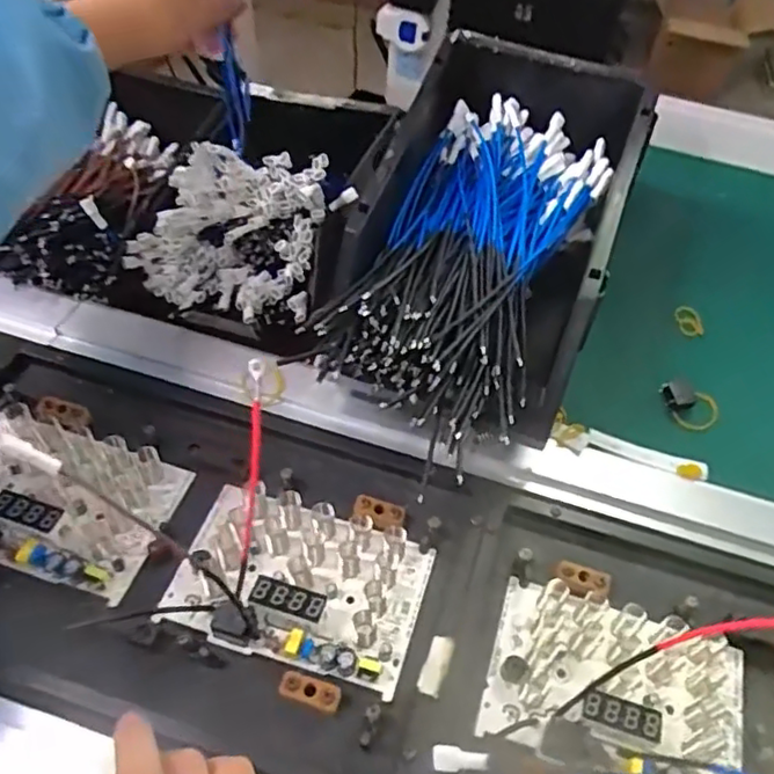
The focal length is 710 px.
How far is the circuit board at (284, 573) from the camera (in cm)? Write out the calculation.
Edge pixels: (191, 545), (415, 620)
Physical size ≈ 13.3 cm
Size in pixels = √((415 - 191)² + (620 - 545)²) = 236 px
Distance = focal length · physical size / size in pixels = 710 · 13.3 / 236 = 40.0 cm
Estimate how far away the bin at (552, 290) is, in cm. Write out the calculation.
Edge pixels: (643, 84), (507, 434)
Physical size ≈ 25.9 cm
Size in pixels = √((643 - 507)² + (434 - 84)²) = 375 px
Distance = focal length · physical size / size in pixels = 710 · 25.9 / 375 = 49.0 cm
